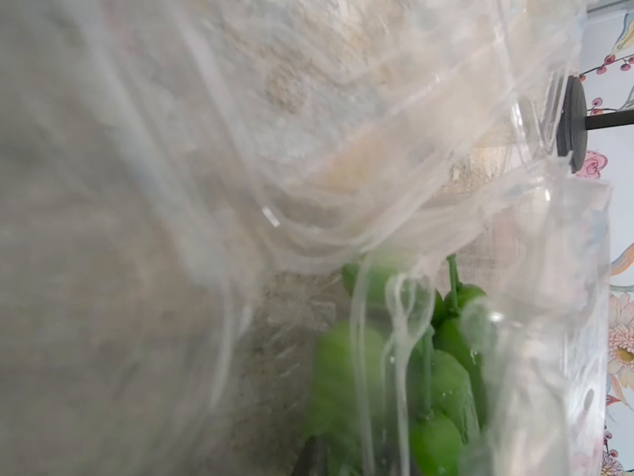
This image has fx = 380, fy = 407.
The z-distance from the camera to pixel (x=107, y=399) is 8.5 cm.
Pixel (x=88, y=69) is at a depth of 8.1 cm.
The segment joining pixel (x=88, y=69) and pixel (x=150, y=455) has a length of 7.8 cm.
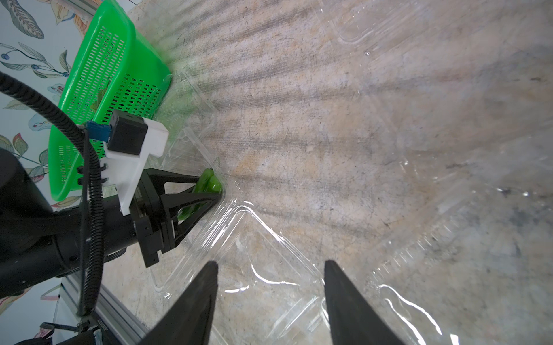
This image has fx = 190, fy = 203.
The z-distance from the camera to pixel (x=409, y=18) is 19.1 cm.
Pixel (x=411, y=101) is at a depth of 18.0 cm.
The segment joining pixel (x=367, y=152) and pixel (x=475, y=189) has a length of 8.1 cm.
